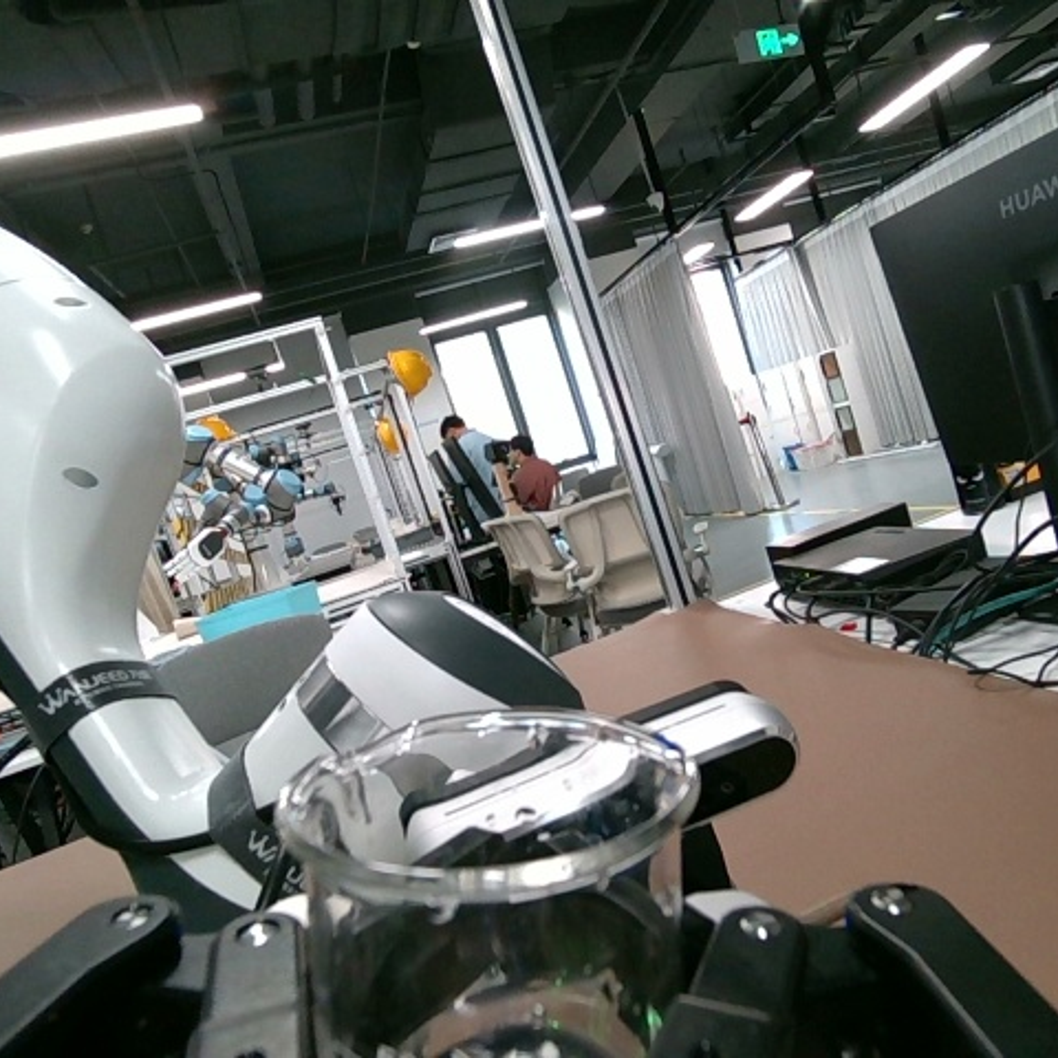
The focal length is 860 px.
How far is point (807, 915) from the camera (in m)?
0.48
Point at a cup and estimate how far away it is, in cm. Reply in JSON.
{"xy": [459, 948], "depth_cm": 9.2}
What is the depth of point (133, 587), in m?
0.43
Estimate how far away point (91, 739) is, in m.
0.38
